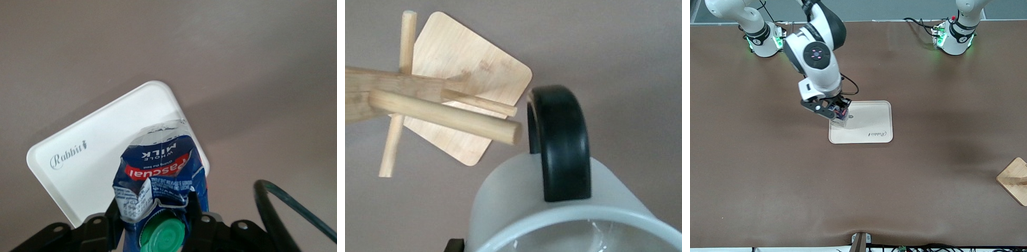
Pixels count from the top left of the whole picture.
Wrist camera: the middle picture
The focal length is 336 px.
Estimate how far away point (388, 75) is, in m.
0.175
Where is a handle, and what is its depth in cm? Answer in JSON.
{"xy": [559, 144], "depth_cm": 11.1}
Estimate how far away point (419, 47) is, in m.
0.464
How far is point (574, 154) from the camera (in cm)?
11.1
